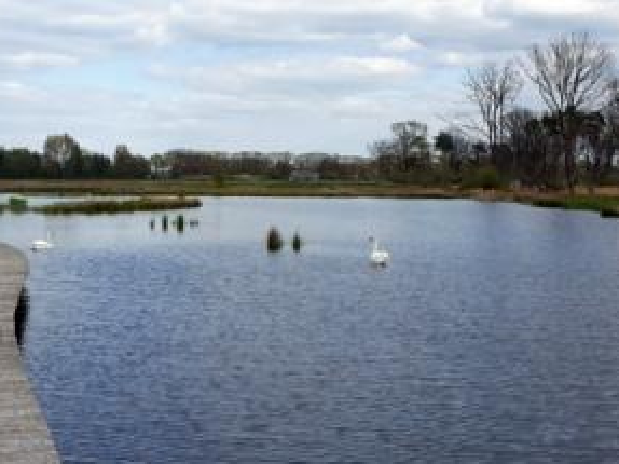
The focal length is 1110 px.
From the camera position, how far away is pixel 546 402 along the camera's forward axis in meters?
11.7

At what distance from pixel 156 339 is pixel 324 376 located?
10.8 ft

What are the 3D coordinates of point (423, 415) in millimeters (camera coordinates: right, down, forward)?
(1107, 1787, 11058)

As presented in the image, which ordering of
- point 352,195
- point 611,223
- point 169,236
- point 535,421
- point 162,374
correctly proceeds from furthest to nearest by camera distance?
point 352,195, point 611,223, point 169,236, point 162,374, point 535,421

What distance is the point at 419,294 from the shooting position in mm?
20539

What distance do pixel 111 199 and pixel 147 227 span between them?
75.3ft

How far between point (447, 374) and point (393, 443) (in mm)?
3076

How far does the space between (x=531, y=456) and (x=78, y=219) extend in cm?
3755

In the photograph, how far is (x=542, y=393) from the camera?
1205 cm

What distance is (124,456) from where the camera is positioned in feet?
31.2

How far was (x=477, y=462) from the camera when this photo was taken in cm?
951

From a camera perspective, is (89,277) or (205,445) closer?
(205,445)

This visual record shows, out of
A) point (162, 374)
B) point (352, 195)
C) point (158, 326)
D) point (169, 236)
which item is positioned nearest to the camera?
point (162, 374)

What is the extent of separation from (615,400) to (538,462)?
8.54ft

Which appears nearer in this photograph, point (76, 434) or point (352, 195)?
point (76, 434)

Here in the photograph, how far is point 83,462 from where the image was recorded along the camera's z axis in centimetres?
931

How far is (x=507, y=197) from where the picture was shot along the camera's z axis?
69066mm

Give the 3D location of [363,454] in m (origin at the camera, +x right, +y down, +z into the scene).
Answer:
(0.45, 1.91, 9.70)

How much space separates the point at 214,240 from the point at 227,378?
21.1 metres

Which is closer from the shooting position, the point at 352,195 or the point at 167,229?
the point at 167,229

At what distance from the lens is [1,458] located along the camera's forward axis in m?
7.83

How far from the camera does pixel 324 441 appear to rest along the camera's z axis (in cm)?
1008

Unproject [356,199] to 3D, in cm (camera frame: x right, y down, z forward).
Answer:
(299, -207, 7137)
